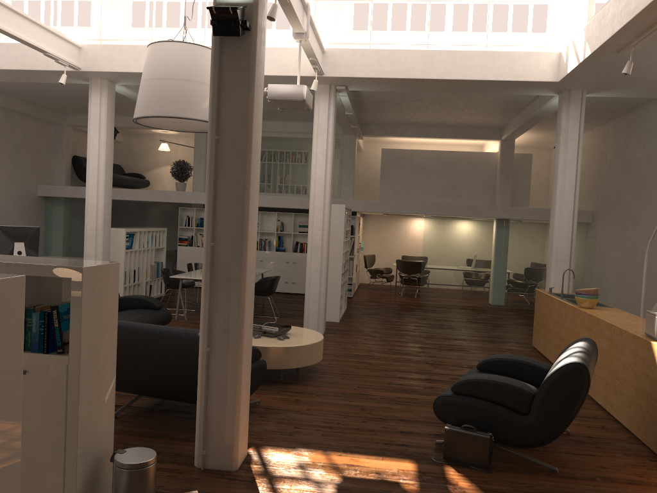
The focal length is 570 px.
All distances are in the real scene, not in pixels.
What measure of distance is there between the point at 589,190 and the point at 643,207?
3.73 m

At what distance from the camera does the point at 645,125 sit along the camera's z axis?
12901 mm

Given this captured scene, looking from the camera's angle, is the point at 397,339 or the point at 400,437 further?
the point at 397,339

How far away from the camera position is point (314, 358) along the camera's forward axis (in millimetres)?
8177

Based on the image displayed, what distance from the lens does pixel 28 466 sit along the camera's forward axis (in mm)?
4098

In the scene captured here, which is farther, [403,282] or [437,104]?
[403,282]

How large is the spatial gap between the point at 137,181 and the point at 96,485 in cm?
1805

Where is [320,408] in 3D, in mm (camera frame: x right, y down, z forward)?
(-99, 2004, 7040)

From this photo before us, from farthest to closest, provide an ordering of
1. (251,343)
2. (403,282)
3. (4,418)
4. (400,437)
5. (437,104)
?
1. (403,282)
2. (437,104)
3. (400,437)
4. (251,343)
5. (4,418)

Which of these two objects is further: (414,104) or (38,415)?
(414,104)

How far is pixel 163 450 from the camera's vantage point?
18.3ft

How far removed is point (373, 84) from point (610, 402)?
22.7ft

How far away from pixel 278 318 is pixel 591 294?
274 inches

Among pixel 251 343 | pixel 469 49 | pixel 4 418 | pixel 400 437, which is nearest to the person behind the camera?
pixel 4 418

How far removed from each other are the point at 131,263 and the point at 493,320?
898cm

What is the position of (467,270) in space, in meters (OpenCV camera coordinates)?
(4.12, 0.71, 16.87)

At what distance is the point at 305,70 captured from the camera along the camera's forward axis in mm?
10567

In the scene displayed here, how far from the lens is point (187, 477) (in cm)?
502

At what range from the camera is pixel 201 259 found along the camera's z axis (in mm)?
17794

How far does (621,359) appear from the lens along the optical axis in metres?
7.08

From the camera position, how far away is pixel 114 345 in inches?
178

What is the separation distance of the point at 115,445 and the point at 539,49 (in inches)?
400

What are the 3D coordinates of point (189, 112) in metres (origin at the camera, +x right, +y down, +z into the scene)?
(-1.95, -1.87, 7.97)
